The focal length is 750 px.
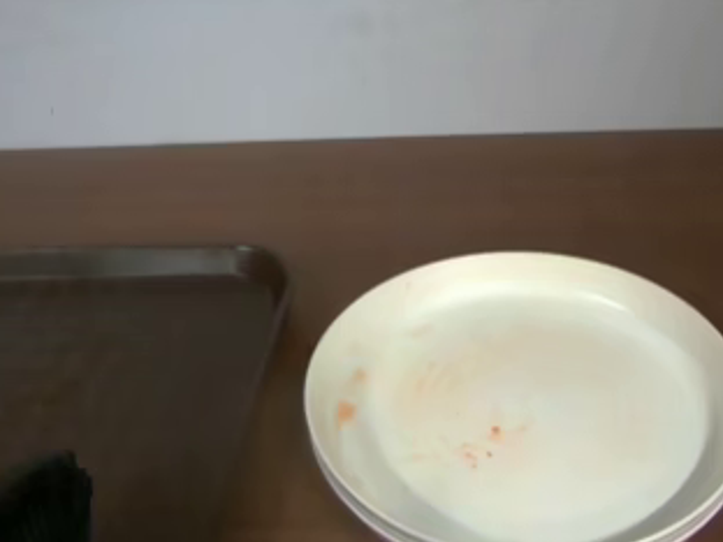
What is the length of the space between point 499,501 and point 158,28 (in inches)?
18.51

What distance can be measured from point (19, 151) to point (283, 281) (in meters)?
0.36

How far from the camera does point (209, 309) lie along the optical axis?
0.44m

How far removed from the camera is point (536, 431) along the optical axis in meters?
0.32

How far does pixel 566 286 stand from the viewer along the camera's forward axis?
15.13 inches

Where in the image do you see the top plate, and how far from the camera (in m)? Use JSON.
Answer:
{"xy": [524, 408], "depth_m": 0.333}

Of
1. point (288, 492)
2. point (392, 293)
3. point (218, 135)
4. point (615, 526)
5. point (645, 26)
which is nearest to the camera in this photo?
point (615, 526)

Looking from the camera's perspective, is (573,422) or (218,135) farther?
(218,135)

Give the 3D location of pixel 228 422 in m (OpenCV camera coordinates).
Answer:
(-0.060, 0.069, 0.361)

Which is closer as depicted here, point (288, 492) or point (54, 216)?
point (288, 492)

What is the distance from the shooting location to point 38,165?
64.5 centimetres

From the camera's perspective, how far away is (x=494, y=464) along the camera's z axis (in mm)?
312

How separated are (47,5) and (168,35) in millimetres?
95

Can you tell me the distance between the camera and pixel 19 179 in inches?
24.59

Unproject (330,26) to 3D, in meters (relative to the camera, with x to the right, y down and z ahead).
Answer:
(-0.024, -0.193, 0.587)

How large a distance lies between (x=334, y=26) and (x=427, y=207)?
6.93 inches

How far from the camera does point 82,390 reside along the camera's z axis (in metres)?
0.39

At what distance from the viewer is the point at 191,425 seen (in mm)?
362
